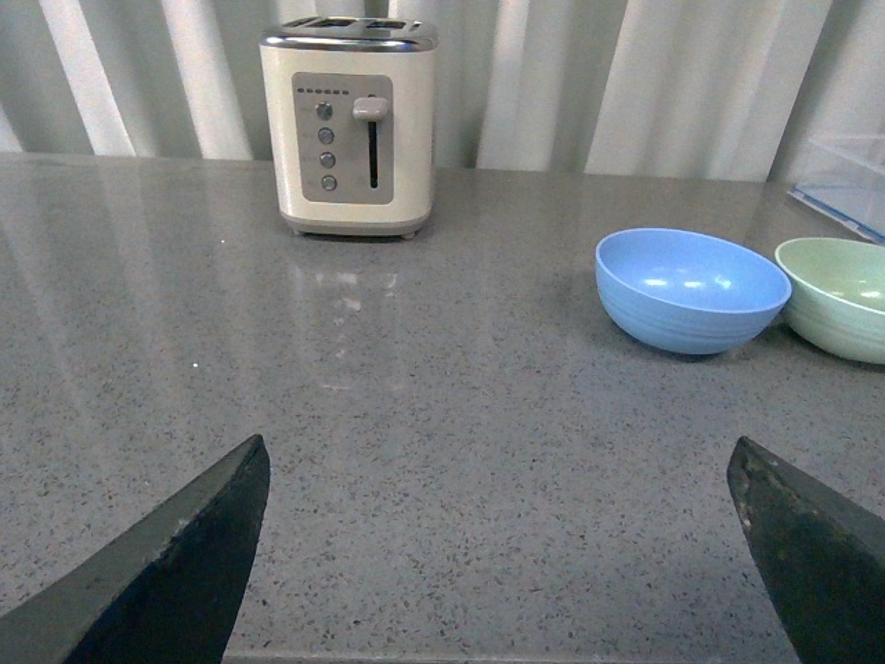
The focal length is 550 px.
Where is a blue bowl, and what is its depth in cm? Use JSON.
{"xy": [693, 293], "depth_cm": 43.8}
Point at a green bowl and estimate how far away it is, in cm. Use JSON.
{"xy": [834, 307], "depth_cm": 36.5}
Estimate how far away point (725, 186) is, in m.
0.76
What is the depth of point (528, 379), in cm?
36.7
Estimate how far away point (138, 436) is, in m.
0.31
